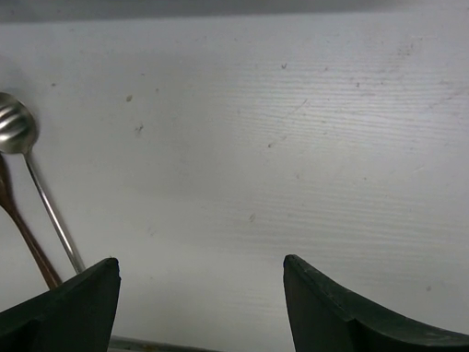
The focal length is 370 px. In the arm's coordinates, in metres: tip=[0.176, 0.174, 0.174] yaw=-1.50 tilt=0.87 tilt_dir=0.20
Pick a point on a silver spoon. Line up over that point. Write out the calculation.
Silver spoon: pixel (5, 123)
Where the gripper would land: (235, 237)
Offset right in the image ≈ -0.188 m
Offset up in the image ≈ 0.098 m
Image right, in the arm's axes = (cos(yaw), sin(yaw)) = (cos(-1.50), sin(-1.50)) = (0.071, -0.997)
Image up, in the arm's axes = (-sin(yaw), cos(yaw)) = (0.997, 0.071)
Move = offset right · image right + offset up · image up = -0.188 · (0.071, -0.997) + 0.098 · (0.997, 0.071) = (0.084, 0.194) m
Target = tip + move = (0.176, 0.174) + (0.084, 0.194) = (0.260, 0.368) m
Length of the move = √(0.084² + 0.194²) = 0.211 m
Lined up to begin with (within 0.02 m)? 0.211 ≥ 0.02, so no
